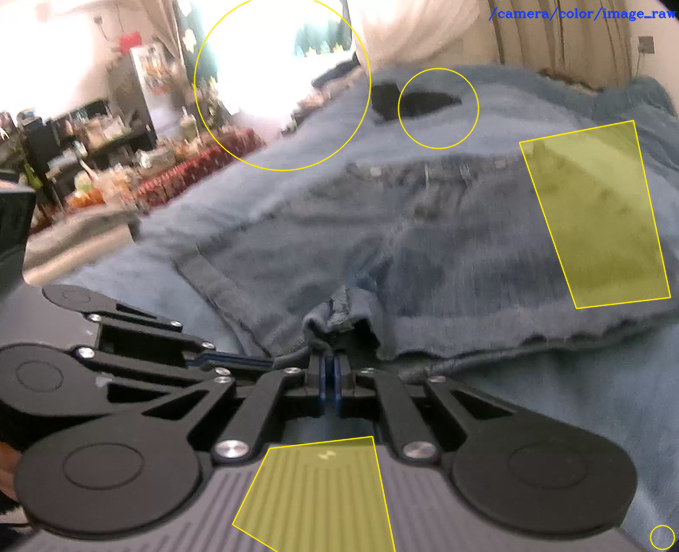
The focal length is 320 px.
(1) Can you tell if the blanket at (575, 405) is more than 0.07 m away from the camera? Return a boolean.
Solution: true
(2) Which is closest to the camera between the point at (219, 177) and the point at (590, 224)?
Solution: the point at (590, 224)
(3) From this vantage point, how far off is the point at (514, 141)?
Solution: 0.450 m
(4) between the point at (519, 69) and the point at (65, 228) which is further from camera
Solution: the point at (519, 69)
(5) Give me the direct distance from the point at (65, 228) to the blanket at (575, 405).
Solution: 0.628 m
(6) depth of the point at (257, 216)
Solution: 0.431 m
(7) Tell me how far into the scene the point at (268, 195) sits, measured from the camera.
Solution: 0.494 m
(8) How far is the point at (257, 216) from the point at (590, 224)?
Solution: 0.397 m
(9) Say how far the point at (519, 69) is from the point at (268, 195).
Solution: 1.345 m
